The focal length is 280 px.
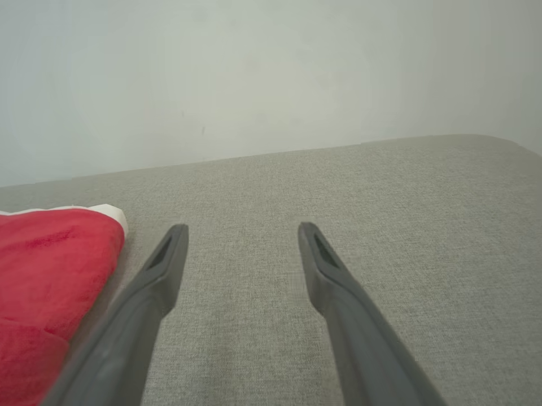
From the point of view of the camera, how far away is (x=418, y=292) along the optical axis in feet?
0.59

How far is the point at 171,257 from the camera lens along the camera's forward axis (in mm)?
90

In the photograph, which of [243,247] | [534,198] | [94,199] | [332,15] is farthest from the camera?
[332,15]

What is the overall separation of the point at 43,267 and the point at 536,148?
2.799ft

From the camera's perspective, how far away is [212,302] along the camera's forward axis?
18.4 centimetres

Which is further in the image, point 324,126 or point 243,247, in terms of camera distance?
point 324,126

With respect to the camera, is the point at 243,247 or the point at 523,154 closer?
the point at 243,247

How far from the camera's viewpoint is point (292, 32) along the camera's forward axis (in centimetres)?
49.4

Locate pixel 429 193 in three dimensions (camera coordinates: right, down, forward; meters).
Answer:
(0.155, -0.009, 0.278)

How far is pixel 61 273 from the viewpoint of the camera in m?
0.18

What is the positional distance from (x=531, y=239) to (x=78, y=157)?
736 mm

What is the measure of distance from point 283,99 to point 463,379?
0.51m

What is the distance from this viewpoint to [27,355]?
12.8 cm

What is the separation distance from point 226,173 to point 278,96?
25.5cm

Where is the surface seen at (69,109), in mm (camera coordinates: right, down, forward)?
(-405, -190, 536)

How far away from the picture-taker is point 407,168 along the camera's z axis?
33.1 cm

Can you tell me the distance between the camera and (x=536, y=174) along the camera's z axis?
0.31m

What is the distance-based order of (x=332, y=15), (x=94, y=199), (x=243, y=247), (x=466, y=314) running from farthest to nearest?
(x=332, y=15) > (x=94, y=199) > (x=243, y=247) > (x=466, y=314)

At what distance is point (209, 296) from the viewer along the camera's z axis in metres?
0.19

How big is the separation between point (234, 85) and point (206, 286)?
0.44m

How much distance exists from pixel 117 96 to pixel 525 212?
0.63 m

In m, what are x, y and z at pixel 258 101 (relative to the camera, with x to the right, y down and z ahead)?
(-0.025, -0.195, 0.545)

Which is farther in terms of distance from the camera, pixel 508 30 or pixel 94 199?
pixel 508 30
